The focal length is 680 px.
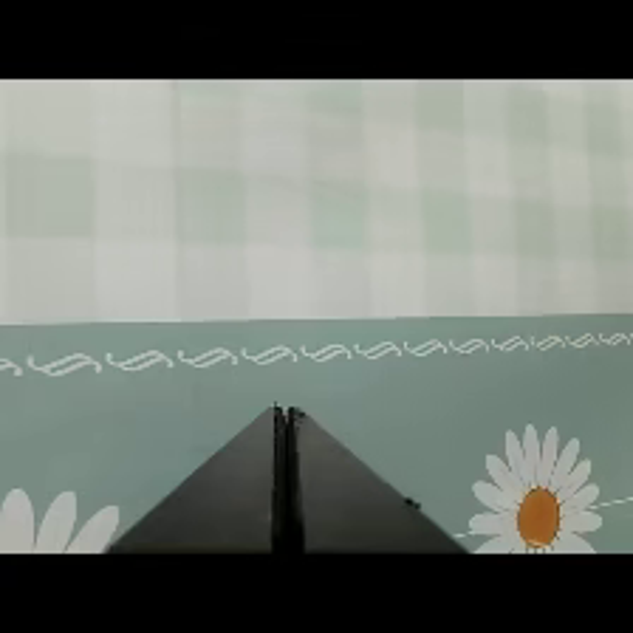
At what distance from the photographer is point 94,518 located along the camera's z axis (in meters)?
0.31

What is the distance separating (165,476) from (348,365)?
11.7 cm

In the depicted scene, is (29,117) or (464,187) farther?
(464,187)

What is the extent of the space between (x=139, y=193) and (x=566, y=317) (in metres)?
0.30

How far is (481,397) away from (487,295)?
0.211 feet

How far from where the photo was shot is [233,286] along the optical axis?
349 mm

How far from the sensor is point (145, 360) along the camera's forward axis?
325 millimetres

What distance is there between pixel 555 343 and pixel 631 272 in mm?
97

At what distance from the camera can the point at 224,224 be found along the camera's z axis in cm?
35.0

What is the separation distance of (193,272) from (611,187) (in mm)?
328

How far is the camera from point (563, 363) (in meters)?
0.46

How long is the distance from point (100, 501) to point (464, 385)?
0.22 m

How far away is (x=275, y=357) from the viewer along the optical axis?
35.8 centimetres

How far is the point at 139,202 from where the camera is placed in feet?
1.08

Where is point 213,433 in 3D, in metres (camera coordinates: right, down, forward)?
(-0.041, 0.053, 0.339)

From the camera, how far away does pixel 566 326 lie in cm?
46.0

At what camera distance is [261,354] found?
0.35m

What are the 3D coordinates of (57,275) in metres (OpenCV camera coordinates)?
(-0.108, -0.024, 0.309)

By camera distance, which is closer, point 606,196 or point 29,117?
point 29,117

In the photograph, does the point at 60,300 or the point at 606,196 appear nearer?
the point at 60,300

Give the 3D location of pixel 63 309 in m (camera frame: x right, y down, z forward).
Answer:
(-0.105, -0.008, 0.309)
